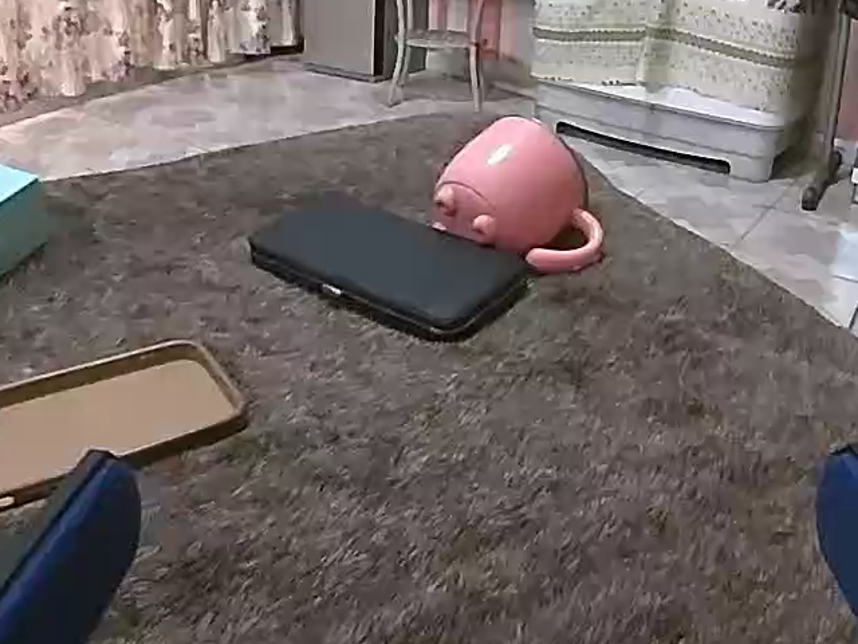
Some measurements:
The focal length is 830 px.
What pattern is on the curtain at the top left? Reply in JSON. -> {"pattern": "floral"}
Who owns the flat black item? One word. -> Unknown
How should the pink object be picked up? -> Gently, by its curved handle.
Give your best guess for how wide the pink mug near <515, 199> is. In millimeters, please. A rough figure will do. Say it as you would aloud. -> Ninety-nine millimetres.
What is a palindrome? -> A palindrome is a word or phrase that reads the same forwards and backwards.
